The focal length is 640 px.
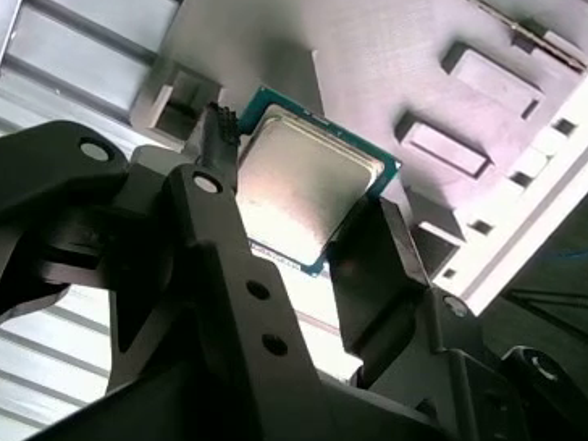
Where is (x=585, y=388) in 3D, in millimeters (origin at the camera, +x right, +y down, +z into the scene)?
(735, 425, 1661)

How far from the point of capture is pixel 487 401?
0.097 meters

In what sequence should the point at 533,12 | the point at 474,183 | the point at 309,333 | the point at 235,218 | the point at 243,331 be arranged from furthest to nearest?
the point at 309,333, the point at 474,183, the point at 533,12, the point at 235,218, the point at 243,331

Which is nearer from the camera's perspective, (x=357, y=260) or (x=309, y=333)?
(x=357, y=260)

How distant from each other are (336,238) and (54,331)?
360mm

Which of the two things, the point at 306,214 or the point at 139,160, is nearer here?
the point at 139,160

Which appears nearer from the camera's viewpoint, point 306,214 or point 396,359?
point 396,359

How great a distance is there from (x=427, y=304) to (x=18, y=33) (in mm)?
313

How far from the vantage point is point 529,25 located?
14.07 inches

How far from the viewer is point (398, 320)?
0.424ft

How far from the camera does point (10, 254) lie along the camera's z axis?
0.305 ft

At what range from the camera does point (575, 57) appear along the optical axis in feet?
1.131

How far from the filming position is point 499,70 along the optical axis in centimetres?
35.7

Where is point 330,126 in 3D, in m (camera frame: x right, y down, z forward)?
(0.008, -0.022, 0.151)

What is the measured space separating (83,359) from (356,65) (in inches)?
11.52

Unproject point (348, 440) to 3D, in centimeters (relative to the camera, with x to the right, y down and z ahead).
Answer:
(0.7, 2.8, 8.3)

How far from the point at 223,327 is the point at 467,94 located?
1.057 feet

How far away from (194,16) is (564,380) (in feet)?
0.931

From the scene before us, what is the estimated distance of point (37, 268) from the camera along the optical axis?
0.105 meters

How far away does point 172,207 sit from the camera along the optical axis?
0.106 meters

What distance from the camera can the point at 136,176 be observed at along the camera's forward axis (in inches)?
4.61

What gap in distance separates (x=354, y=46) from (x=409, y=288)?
0.253 metres

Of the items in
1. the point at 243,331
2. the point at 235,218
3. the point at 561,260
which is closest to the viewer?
the point at 243,331
